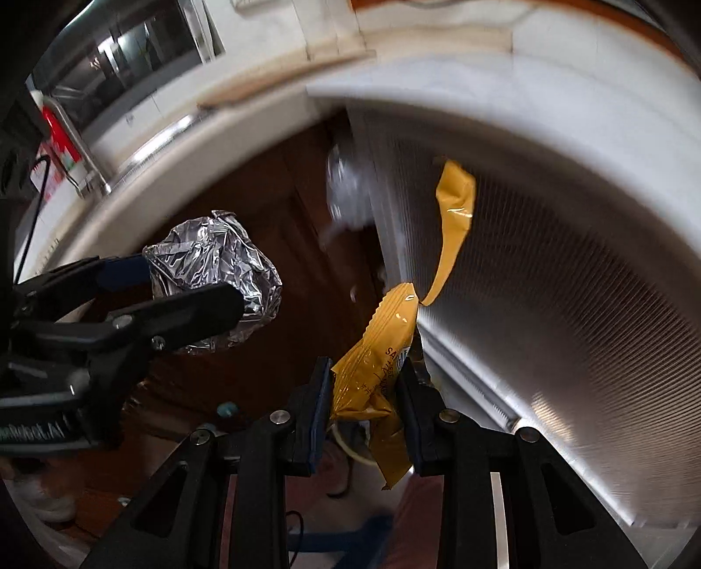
Query: What's the camera depth reading for the spot at (161, 208)?
1. 3.9 centimetres 2. 16.4 centimetres 3. 8.0 centimetres
Result: 2.
Query: Range to the spot at (505, 407)?
1. 30.0 centimetres 2. 59.9 centimetres 3. 15.1 centimetres
Result: 1.
Query: Seen from the camera, which is farther off, the spot at (160, 260) or the spot at (455, 367)?
1. the spot at (455, 367) 2. the spot at (160, 260)
Result: 1.
